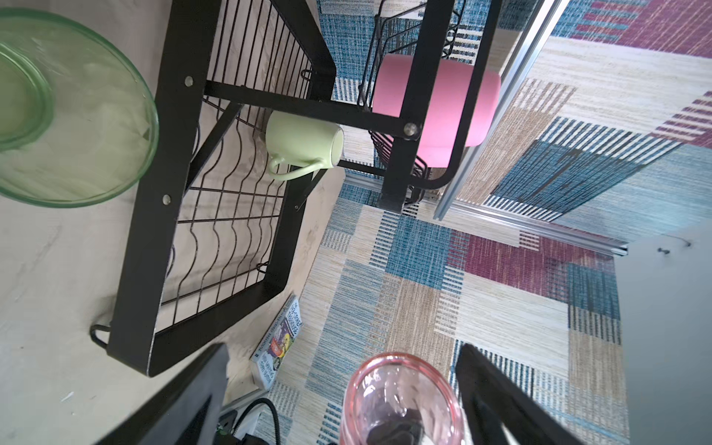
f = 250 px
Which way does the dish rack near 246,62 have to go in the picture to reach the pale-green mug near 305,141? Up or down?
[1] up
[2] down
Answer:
2
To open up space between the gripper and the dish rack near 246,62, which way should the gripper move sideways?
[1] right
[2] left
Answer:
1
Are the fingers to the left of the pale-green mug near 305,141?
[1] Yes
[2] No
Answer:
2
